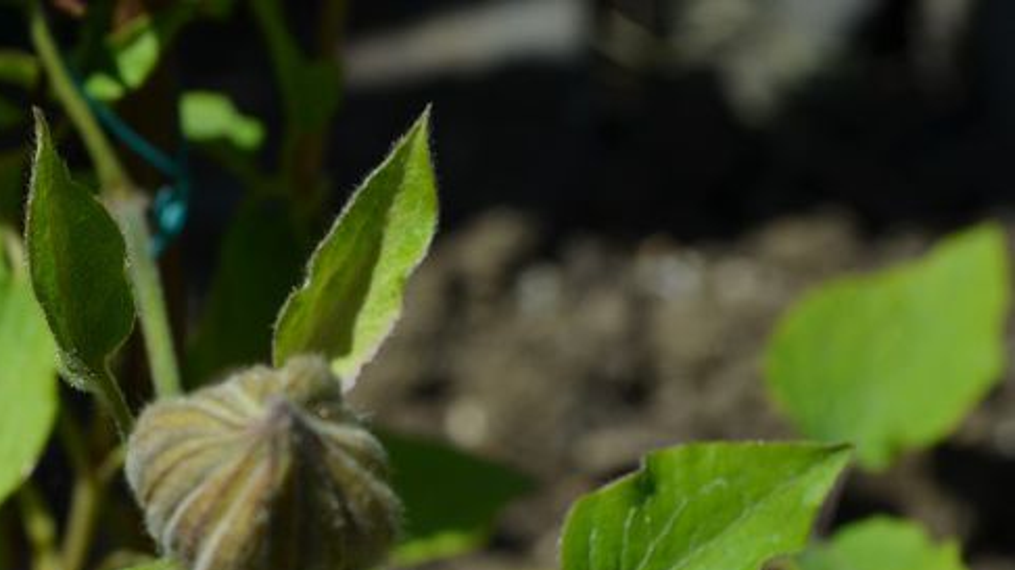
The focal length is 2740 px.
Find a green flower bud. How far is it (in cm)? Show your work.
Pixel: (262, 485)
Endpoints: (128, 468), (399, 504)
Size in pixels = √((399 - 128)² + (504 - 468)²) = 273 px
True size ≈ 2.2 cm
Distance from the camera = focal length · true size / size in pixels = 2740 · 2.2 / 273 = 22.1 cm
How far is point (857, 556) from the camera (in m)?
0.312
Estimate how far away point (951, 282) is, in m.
0.343
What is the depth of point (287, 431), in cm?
21.4
